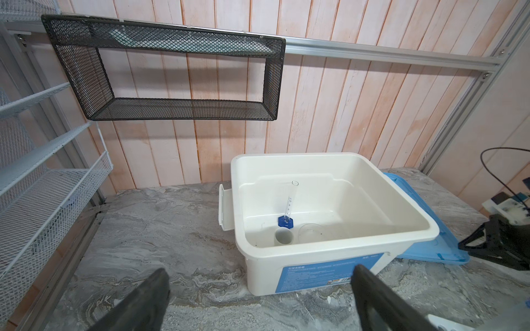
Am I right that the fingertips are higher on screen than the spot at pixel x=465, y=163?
no
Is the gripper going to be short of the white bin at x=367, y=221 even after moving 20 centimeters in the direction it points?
yes
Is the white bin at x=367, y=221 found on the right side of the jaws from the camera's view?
yes
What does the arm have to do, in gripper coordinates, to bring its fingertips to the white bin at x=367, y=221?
25.2 centimeters right, 20.1 centimeters down, 26.8 centimeters forward
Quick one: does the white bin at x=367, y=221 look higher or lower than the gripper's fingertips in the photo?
higher
